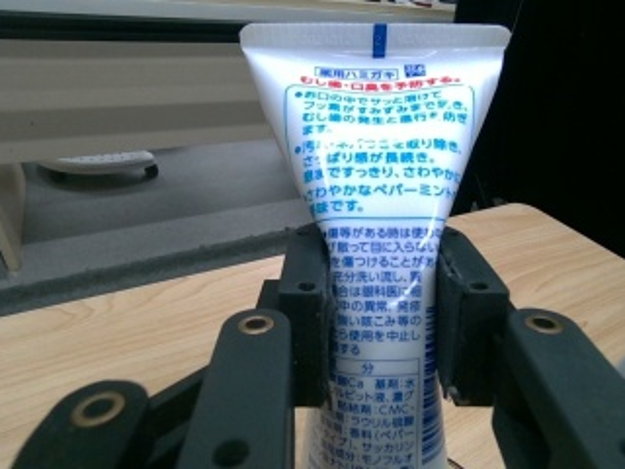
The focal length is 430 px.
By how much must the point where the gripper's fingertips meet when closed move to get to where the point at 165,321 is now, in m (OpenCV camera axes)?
(-0.123, 0.057, 0.205)

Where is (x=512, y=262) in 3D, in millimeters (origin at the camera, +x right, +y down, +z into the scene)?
(202, 29, 418)

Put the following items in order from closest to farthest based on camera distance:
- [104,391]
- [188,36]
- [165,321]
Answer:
[104,391] → [165,321] → [188,36]

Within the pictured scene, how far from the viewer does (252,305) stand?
0.339 meters

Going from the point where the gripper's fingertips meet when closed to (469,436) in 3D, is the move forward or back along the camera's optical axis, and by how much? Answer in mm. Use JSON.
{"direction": "forward", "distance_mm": 143}

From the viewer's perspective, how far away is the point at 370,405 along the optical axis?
8.4 cm

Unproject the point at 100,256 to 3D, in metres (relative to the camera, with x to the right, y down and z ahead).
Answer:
(-0.625, 0.066, 1.275)

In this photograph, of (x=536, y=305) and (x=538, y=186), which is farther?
(x=538, y=186)

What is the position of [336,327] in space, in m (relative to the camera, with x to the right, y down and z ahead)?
(0.005, 0.019, 0.086)

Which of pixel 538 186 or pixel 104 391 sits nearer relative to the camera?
pixel 104 391

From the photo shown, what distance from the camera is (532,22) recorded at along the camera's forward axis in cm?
103.2

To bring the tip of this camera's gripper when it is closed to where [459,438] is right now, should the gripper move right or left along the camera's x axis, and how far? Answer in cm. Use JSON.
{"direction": "right", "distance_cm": 7.6}

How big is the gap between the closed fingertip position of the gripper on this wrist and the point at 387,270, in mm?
28

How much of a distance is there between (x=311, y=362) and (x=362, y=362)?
0.041ft

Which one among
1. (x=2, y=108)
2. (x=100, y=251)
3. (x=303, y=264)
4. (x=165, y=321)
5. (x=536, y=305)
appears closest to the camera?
(x=303, y=264)

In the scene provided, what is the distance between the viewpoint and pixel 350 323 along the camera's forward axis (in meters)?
0.085

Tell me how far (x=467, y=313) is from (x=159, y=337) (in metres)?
0.274

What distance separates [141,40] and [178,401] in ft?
2.991

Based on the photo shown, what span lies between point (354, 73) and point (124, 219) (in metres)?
1.498

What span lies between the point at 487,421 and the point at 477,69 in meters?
0.244

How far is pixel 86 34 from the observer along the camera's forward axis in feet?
2.595

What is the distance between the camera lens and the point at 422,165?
0.288 ft

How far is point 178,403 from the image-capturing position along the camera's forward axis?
6.8 cm

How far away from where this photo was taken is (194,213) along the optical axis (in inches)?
59.58

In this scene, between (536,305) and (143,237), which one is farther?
(143,237)

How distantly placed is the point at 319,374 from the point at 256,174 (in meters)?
1.770

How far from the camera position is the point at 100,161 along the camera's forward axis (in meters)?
1.567
